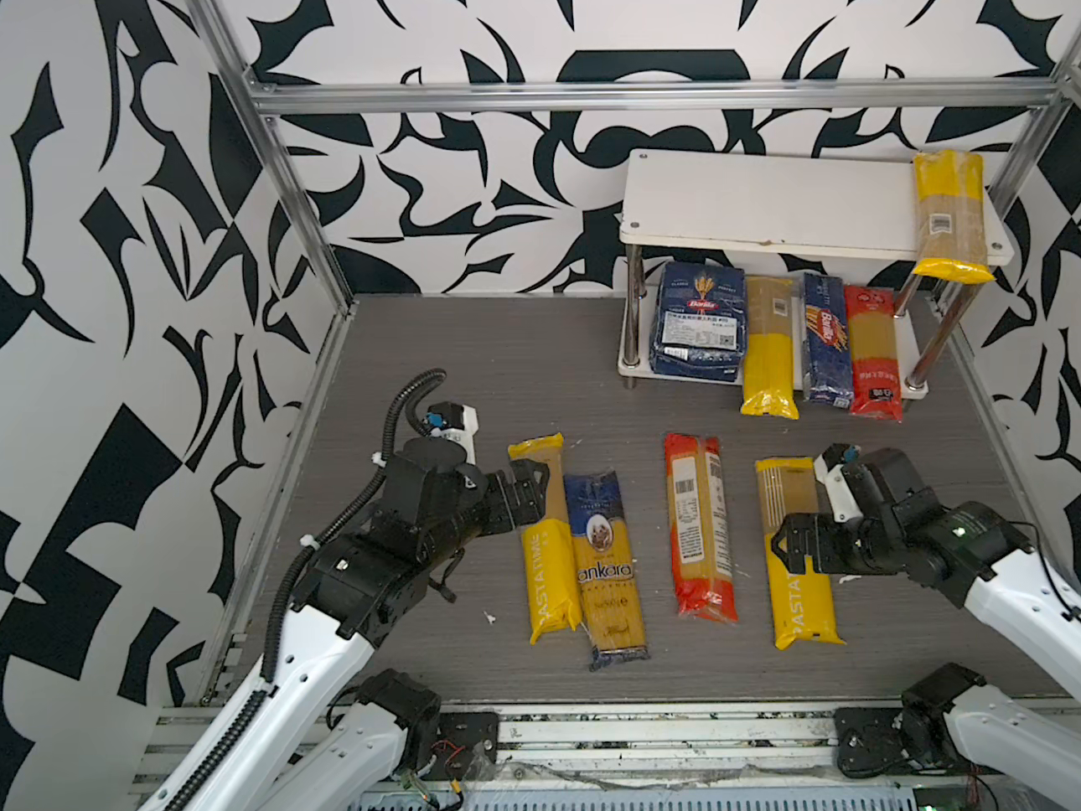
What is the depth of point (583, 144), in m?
1.04
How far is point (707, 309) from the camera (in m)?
1.03
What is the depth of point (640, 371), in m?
1.04
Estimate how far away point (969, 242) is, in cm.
76.7
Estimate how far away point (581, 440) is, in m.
1.02
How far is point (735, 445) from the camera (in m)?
1.02
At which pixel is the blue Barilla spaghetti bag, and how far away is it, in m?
(827, 371), 0.989 m
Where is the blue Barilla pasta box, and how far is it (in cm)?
(697, 333), 100.3 cm
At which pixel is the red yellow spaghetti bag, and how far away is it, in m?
(876, 391), 0.962 m
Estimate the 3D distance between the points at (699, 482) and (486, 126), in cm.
64.8
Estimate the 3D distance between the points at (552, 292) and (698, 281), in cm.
34.0
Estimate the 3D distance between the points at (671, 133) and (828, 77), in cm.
24.6
